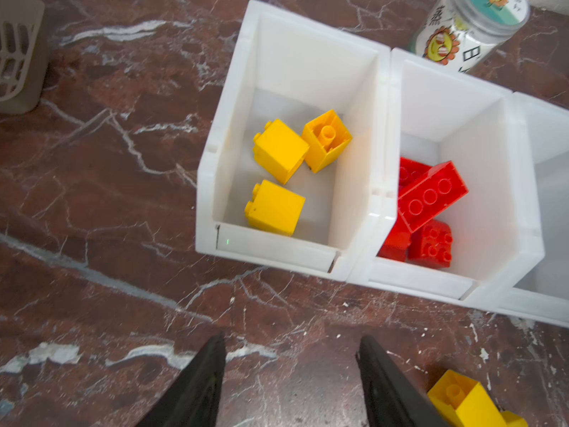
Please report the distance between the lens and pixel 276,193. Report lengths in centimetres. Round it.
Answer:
20cm or so.
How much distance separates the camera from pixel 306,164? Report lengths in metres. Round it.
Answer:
Roughly 0.24m from the viewpoint.
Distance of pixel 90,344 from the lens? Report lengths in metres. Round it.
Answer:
0.18m, roughly.
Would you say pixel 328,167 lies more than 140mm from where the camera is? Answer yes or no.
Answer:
Yes
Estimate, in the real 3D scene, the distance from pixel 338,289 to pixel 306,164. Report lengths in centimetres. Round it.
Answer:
Best guess: 12cm.
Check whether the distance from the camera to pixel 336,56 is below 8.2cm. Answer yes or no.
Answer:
No
